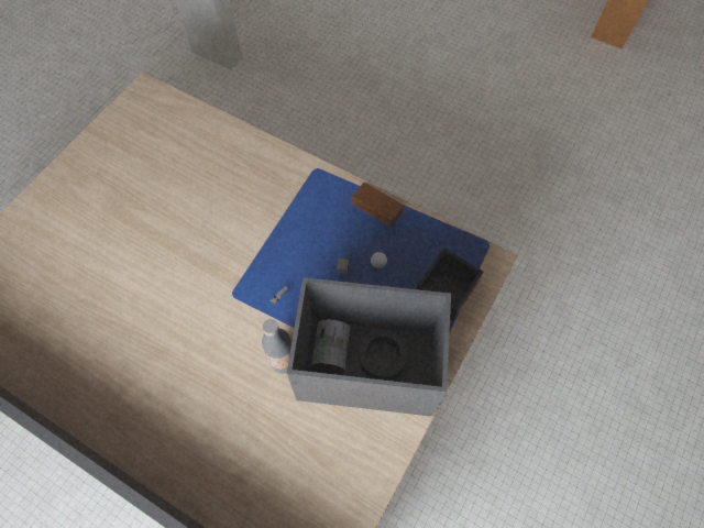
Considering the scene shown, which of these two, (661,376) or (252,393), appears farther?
(661,376)

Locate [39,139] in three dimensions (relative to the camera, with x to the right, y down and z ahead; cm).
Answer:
(-130.8, -52.2, 241.3)

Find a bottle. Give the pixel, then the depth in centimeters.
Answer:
[276,345], 116.4 centimeters

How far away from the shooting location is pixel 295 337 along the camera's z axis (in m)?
1.115

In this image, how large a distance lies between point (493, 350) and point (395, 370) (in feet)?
2.790

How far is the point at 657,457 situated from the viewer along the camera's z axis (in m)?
1.851

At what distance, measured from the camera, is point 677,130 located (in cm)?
243.5

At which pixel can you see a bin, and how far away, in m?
(451, 279), 1.408 m

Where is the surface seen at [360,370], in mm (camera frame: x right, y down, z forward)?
(19, 240, 1308)

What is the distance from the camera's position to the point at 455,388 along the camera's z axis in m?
1.948

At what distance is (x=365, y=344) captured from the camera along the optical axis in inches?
50.58

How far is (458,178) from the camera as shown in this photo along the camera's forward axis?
232.6cm

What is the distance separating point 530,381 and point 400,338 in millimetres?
865

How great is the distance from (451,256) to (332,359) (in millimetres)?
378

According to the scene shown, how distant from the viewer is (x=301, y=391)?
46.99 inches

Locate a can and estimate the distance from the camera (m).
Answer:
[330, 347], 1.255 m

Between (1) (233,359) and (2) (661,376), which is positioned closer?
(1) (233,359)

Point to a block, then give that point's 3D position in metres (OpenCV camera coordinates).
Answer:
[377, 204], at (0.066, -0.152, 1.467)

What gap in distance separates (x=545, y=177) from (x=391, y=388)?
1537 millimetres

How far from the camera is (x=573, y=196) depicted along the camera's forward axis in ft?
7.510

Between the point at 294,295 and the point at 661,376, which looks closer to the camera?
the point at 294,295
